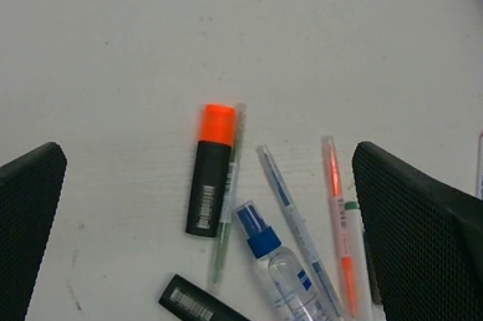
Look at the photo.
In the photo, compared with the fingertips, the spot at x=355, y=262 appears lower.
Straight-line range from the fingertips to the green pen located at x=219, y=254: 236 mm.
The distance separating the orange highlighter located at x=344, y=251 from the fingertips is 271 mm.
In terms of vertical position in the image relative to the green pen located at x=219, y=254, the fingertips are further up.
